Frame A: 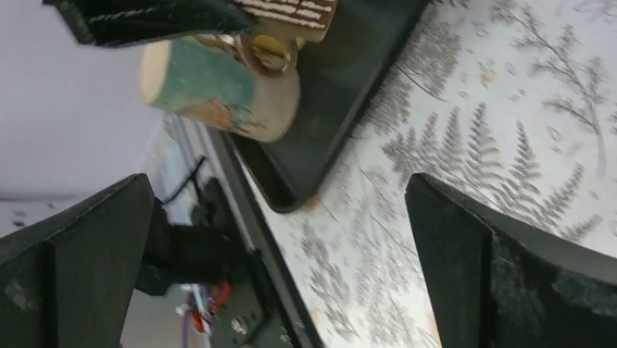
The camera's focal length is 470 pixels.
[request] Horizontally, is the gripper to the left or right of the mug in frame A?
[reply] right
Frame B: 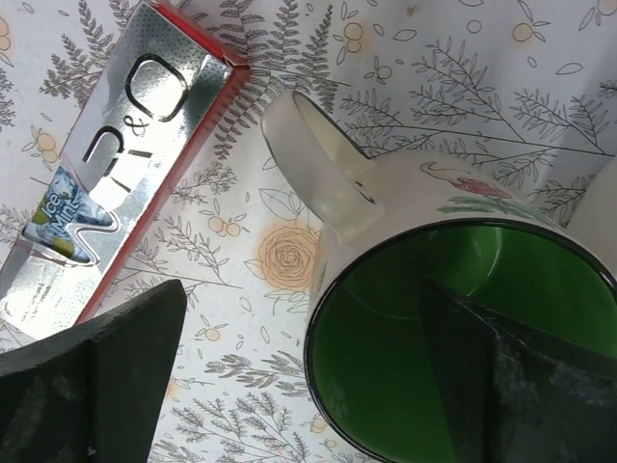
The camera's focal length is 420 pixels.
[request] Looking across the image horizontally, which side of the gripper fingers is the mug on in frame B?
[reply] right
